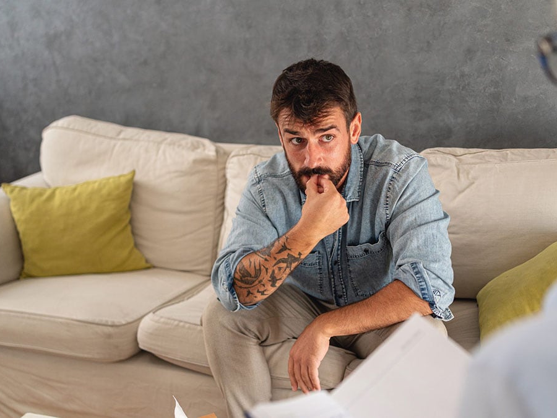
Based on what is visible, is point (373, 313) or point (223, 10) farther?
point (223, 10)

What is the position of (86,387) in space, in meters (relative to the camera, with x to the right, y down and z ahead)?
(-0.60, 0.56, 2.13)

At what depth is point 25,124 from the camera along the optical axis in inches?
123

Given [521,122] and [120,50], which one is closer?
[521,122]

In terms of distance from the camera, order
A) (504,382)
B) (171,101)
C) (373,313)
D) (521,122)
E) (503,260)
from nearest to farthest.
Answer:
(504,382)
(373,313)
(503,260)
(521,122)
(171,101)

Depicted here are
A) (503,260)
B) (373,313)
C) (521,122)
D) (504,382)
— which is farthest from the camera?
(521,122)

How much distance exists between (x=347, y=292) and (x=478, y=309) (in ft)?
1.33

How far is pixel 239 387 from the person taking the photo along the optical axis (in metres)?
1.67

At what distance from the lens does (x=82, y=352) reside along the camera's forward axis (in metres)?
2.07

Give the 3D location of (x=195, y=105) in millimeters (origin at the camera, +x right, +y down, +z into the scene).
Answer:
(-338, -424, 2785)

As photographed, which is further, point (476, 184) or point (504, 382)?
point (476, 184)

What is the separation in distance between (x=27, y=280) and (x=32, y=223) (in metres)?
0.20

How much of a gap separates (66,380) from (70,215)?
1.92 ft

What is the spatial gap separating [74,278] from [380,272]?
1145 mm

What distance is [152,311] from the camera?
6.89 ft

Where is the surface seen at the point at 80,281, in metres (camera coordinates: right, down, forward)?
(-0.68, 0.25, 2.34)

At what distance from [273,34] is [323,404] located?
1983 millimetres

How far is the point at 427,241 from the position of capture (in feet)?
5.27

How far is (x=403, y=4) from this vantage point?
7.72ft

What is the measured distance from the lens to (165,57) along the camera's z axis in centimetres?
279

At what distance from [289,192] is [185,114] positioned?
1.14 m

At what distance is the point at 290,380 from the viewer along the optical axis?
168 centimetres

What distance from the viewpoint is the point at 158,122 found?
2876 millimetres
